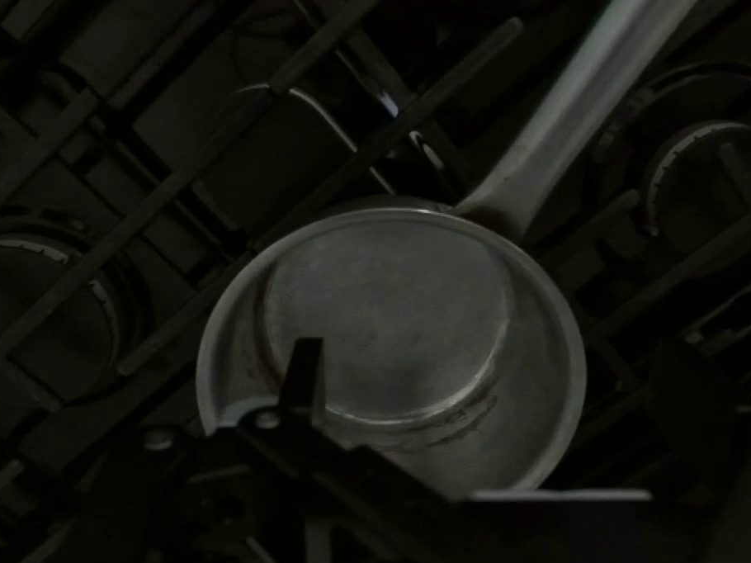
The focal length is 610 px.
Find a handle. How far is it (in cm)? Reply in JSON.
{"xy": [637, 22], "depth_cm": 17.7}
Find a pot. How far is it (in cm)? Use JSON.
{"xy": [406, 281], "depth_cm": 30.3}
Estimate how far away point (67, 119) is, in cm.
27.7
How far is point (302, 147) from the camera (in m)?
0.299
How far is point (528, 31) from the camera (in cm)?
28.1
